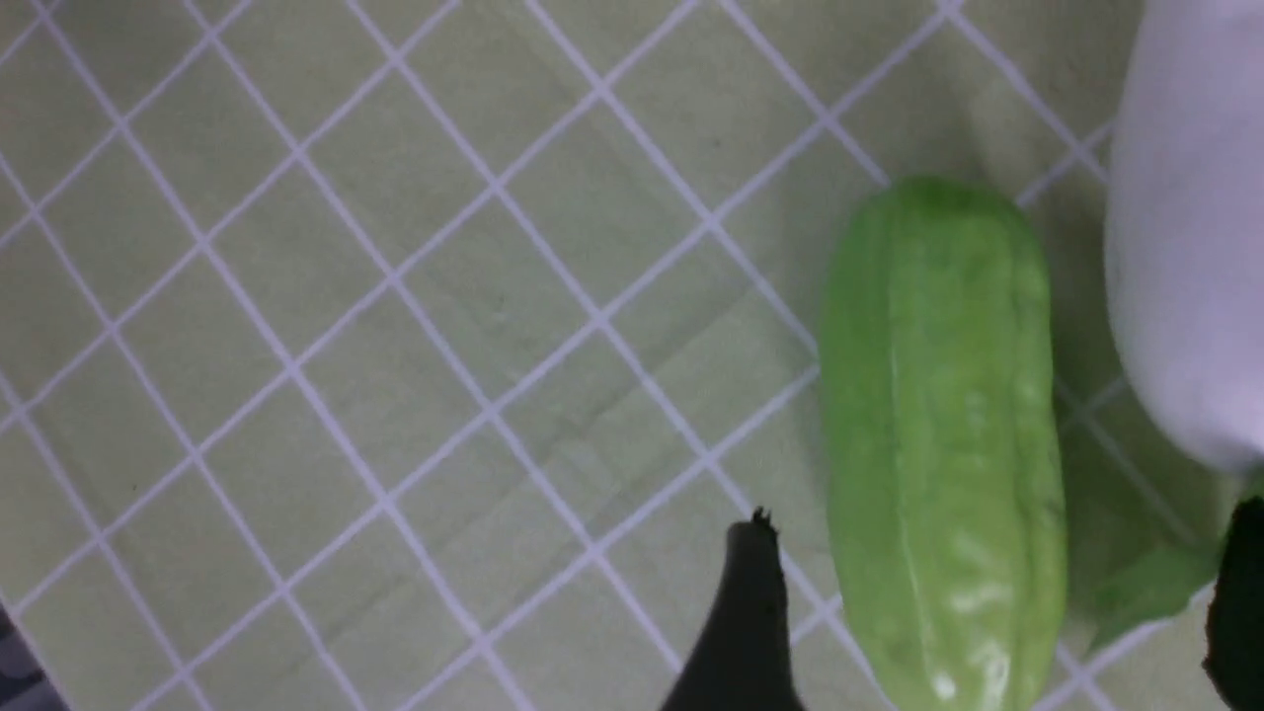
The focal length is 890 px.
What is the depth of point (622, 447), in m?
0.242
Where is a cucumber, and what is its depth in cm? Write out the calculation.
Location: (944, 434)
Endpoints: (826, 451), (1057, 438)
Size in pixels = √((1057 − 826)² + (451 − 438)²) = 231 px
Actual size ≈ 4.8 cm
Depth = focal length × actual size / size in pixels = 890 × 4.8 / 231 = 18.5 cm
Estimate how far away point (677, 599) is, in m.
0.238
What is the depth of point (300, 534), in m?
0.259
